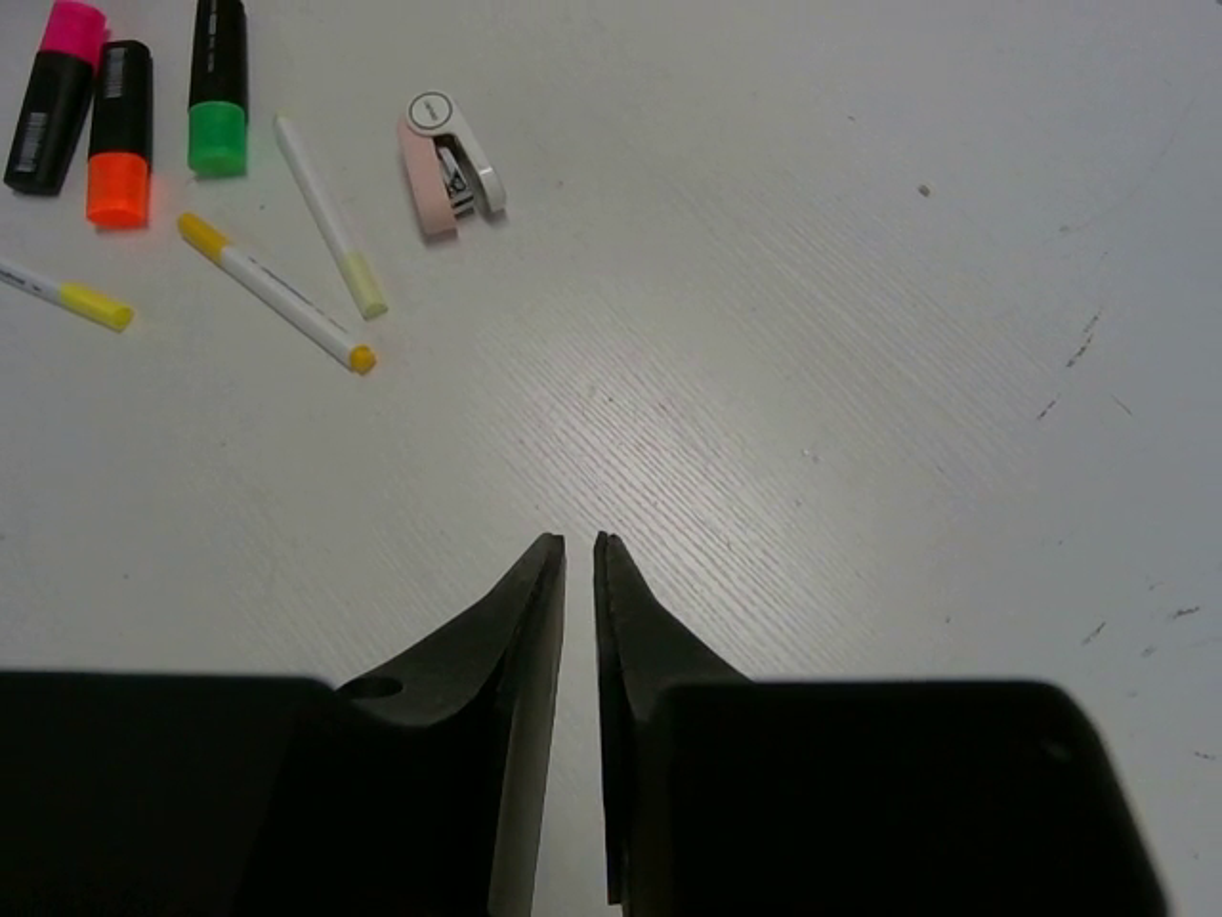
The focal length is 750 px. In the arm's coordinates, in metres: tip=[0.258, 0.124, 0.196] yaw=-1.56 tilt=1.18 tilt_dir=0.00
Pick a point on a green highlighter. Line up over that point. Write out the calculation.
Green highlighter: at (218, 62)
Where the gripper would land: (587, 629)
Gap right in the image ≈ -0.192 m
Gap up in the image ≈ 0.281 m
Image right, in the arm's axes = (cos(yaw), sin(yaw)) = (cos(-1.56), sin(-1.56)) = (0.011, -1.000)
Image up, in the arm's axes = (-sin(yaw), cos(yaw)) = (1.000, 0.011)
Move = gap right × image right + gap up × image up = -0.192 × (0.011, -1.000) + 0.281 × (1.000, 0.011) = (0.279, 0.195) m
Goal = tip + move = (0.258, 0.124) + (0.279, 0.195) = (0.537, 0.319) m
Length of the move = √(0.279² + 0.195²) = 0.340 m
Lined up before moving (within 0.02 m)? 0.340 ≥ 0.02, so no
